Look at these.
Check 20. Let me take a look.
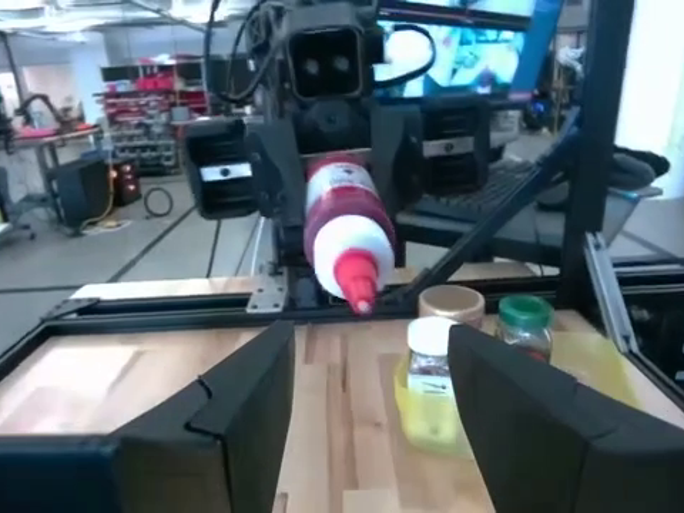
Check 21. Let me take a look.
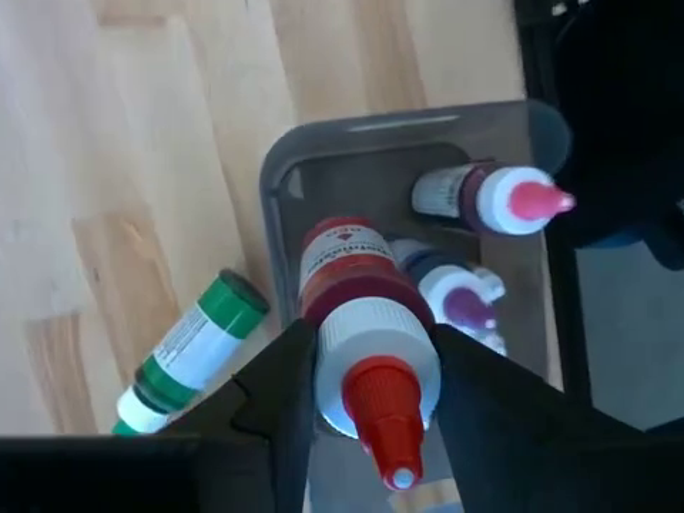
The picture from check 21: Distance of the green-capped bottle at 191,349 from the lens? About 9 inches.
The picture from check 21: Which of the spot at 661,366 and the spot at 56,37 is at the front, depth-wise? The spot at 56,37.
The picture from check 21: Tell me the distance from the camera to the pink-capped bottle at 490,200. About 7 inches.
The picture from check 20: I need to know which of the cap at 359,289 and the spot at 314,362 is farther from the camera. The spot at 314,362.
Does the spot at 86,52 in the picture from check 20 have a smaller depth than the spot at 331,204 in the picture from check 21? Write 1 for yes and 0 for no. 0
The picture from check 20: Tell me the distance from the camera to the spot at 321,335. About 23 inches.
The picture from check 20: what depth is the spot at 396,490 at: About 14 inches.
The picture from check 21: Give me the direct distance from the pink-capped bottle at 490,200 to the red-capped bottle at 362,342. About 5 inches.
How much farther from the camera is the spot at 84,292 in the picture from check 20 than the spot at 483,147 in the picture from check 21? 18 inches.
